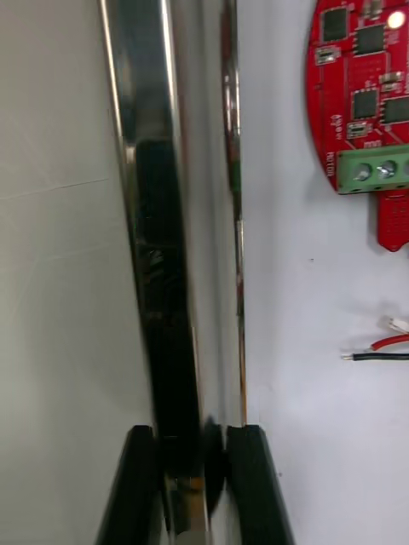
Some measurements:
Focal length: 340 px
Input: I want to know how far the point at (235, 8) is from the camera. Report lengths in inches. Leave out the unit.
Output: 3.0
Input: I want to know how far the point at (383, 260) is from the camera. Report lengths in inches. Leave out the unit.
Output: 3.7
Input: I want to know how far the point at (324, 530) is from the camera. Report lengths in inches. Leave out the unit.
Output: 4.9
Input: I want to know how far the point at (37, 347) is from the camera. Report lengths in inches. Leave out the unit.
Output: 4.2
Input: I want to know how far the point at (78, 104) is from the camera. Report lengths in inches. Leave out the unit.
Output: 3.3
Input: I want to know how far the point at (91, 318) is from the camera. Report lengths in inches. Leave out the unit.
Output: 4.0
